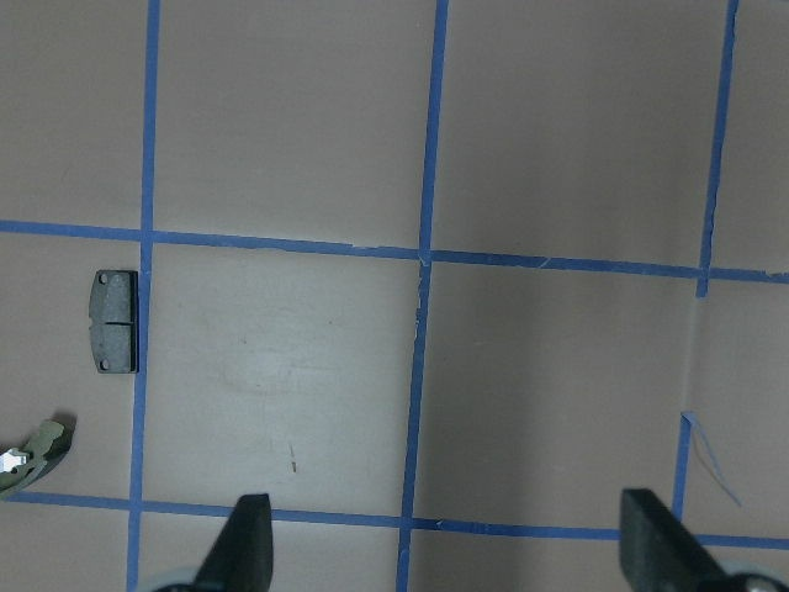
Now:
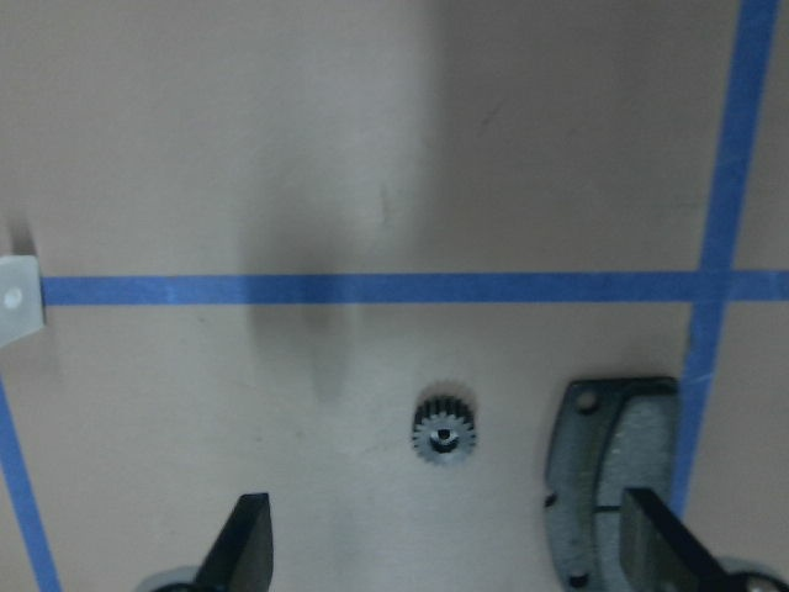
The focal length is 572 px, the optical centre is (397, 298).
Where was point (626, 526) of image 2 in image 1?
on the gripper
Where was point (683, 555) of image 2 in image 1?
on the gripper
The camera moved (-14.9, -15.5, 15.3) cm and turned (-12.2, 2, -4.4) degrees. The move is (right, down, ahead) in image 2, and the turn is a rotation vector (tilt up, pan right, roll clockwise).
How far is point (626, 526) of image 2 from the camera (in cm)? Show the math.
Same point in image 1: it moves with the camera, so can't triangulate
Estimated depth ≈ 14.1 cm
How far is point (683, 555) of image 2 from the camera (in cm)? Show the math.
Same point in image 1: it moves with the camera, so can't triangulate
Estimated depth ≈ 11.3 cm
